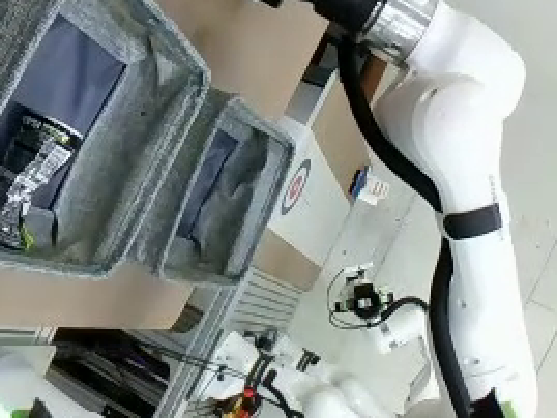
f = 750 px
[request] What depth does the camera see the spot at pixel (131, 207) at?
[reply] It's 69.2 centimetres away.
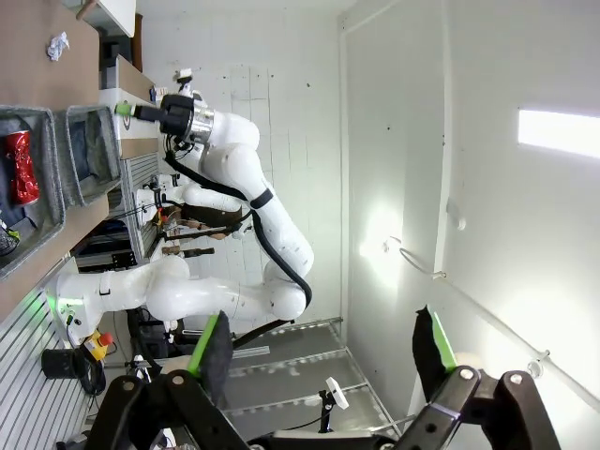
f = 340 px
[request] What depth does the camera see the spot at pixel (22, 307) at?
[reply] It's 58.7 centimetres away.
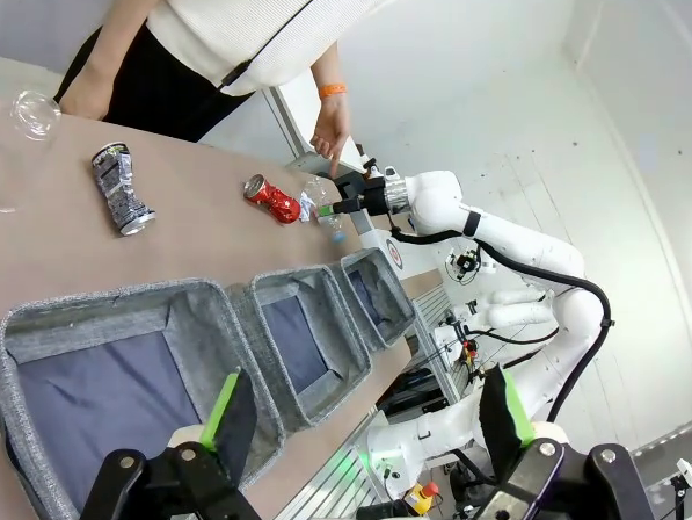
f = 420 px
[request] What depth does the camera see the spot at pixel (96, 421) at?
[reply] It's 33.6 centimetres away.
